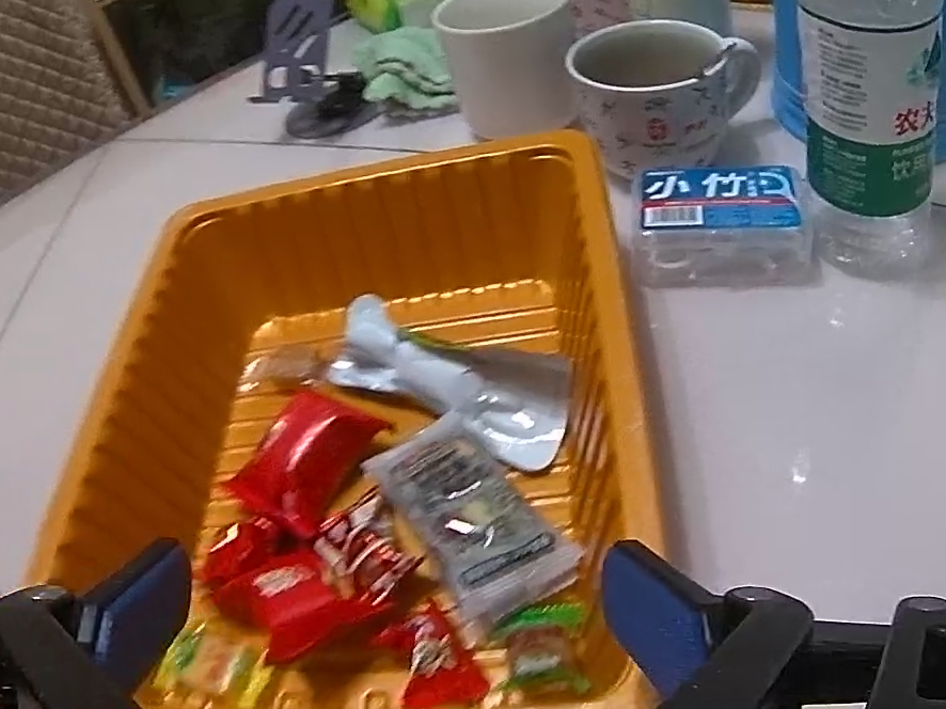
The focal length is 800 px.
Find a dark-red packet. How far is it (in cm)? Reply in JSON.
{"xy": [318, 434], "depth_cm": 31.8}
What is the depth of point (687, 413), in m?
0.316
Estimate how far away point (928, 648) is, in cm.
7.4
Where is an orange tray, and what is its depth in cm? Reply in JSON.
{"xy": [484, 246], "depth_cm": 38.8}
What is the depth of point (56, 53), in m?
1.125
